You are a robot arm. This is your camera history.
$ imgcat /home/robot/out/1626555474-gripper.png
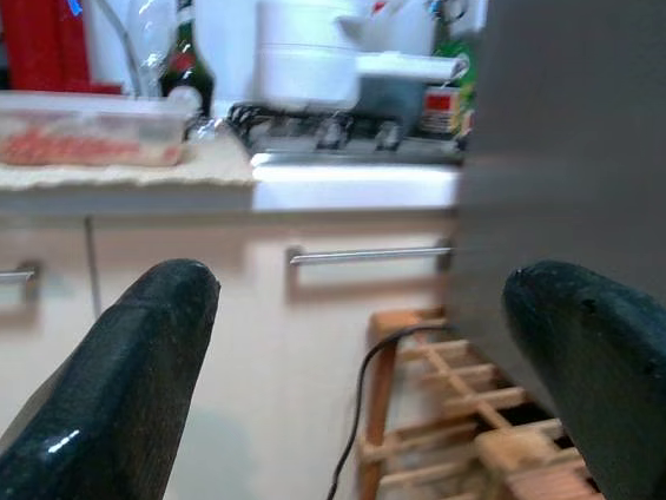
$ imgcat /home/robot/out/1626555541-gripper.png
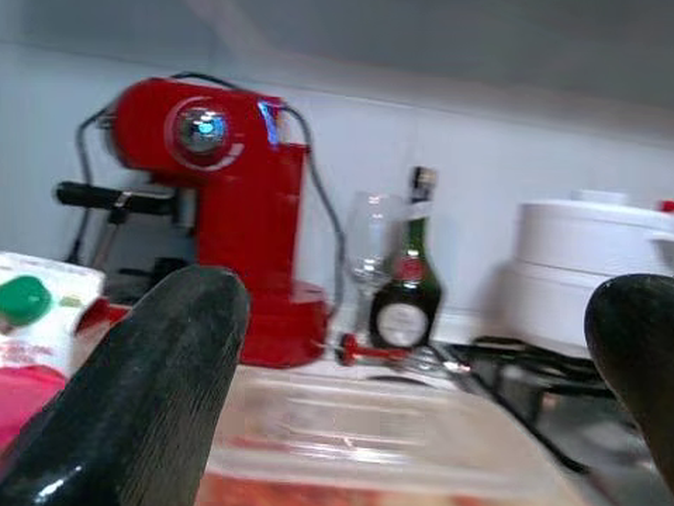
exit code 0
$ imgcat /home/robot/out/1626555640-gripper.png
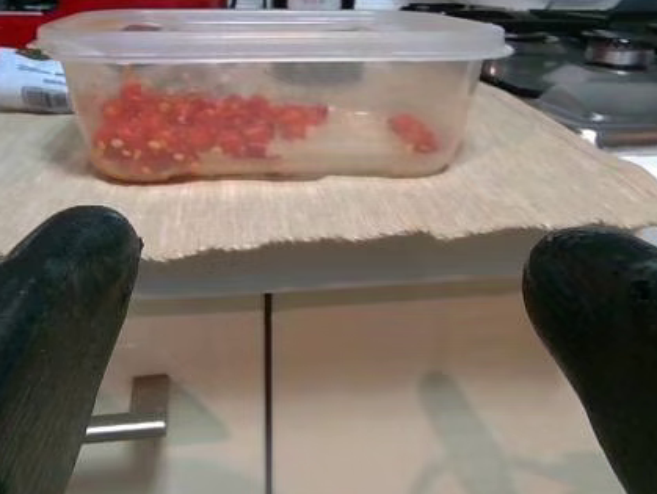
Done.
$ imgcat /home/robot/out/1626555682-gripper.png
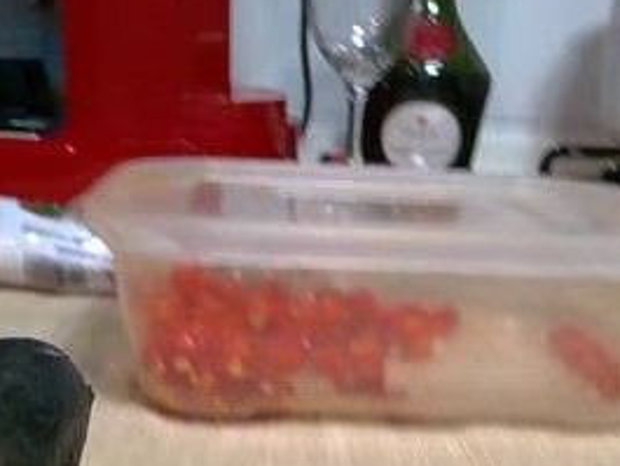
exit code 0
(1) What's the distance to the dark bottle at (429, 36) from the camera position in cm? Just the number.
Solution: 69
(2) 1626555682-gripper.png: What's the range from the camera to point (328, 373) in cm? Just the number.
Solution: 26
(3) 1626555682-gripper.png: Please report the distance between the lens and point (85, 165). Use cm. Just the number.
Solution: 58
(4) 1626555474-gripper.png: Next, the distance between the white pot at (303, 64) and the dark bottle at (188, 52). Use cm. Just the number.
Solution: 21
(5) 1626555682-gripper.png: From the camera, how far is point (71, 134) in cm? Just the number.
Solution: 58
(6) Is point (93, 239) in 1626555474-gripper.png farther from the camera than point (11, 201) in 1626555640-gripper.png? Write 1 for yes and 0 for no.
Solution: 1
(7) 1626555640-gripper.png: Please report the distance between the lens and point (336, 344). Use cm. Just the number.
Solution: 28
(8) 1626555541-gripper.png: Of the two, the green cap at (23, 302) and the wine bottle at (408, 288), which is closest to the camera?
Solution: green cap
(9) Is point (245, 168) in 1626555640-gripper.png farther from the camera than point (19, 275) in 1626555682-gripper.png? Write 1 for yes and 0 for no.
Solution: 0
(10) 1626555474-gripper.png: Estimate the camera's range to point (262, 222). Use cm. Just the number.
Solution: 49
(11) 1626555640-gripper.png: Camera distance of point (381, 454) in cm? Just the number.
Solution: 32
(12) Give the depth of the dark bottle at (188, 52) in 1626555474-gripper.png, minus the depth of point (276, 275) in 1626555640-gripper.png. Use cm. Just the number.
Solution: 58
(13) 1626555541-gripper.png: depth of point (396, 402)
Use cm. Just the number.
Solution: 35
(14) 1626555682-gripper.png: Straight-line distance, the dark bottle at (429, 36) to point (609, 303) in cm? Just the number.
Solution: 46
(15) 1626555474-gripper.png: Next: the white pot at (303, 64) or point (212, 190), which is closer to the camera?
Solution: point (212, 190)
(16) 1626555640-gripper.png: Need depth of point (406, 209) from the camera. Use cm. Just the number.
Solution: 23
